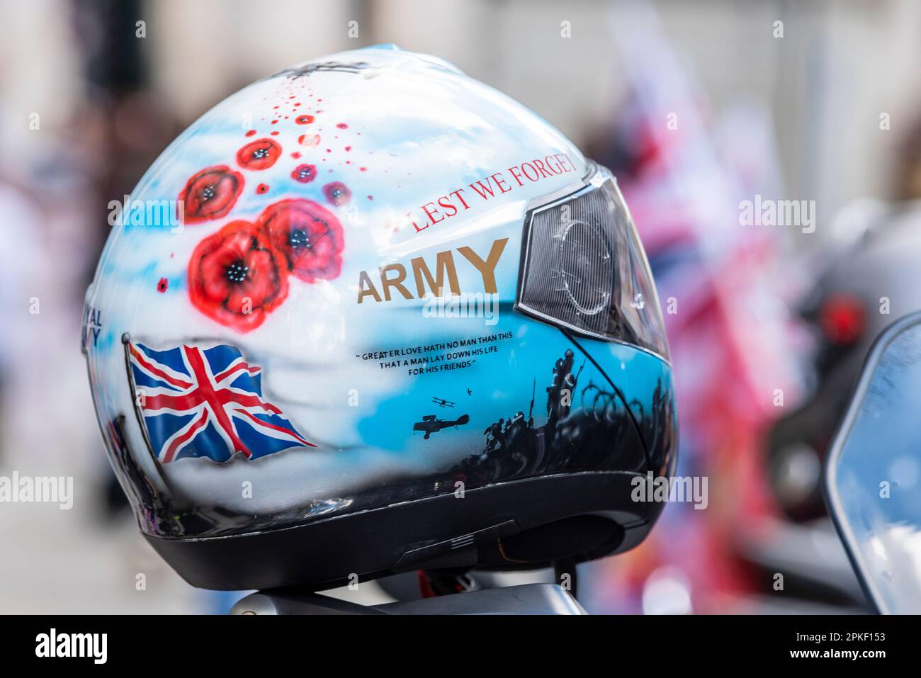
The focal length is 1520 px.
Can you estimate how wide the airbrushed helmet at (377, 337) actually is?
29.0 cm
